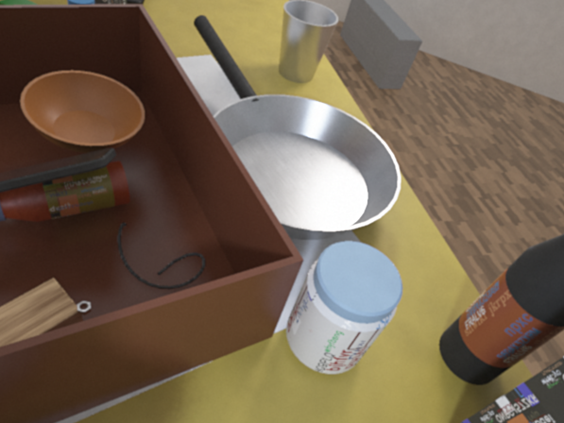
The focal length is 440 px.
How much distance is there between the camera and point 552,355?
159.7 centimetres

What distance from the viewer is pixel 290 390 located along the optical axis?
1.221ft

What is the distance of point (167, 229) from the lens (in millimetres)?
456

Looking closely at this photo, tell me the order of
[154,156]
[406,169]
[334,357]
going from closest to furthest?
[334,357] → [154,156] → [406,169]

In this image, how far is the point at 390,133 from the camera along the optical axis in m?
2.366

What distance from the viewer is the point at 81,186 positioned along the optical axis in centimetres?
41.9

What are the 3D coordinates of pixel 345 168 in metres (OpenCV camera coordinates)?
(0.084, -0.057, 0.584)

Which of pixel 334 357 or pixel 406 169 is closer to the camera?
pixel 334 357

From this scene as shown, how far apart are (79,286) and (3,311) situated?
0.063 metres

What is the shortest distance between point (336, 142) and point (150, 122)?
249mm

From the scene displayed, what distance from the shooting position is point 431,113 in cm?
259.9

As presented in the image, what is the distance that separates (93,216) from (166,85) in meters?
0.168

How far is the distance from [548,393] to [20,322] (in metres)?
0.379

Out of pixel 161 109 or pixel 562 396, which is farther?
pixel 161 109

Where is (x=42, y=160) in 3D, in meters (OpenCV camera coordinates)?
(-0.264, -0.056, 0.484)

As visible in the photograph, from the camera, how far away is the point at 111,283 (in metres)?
0.401

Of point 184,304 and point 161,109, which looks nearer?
point 184,304

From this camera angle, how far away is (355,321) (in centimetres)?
32.2

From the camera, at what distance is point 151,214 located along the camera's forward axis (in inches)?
18.30

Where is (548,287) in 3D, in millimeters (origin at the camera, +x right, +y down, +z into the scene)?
(191, 55, 315)

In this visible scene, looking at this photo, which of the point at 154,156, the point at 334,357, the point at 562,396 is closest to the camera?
the point at 562,396

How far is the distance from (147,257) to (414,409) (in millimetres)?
282

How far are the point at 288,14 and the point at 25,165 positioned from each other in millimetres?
408
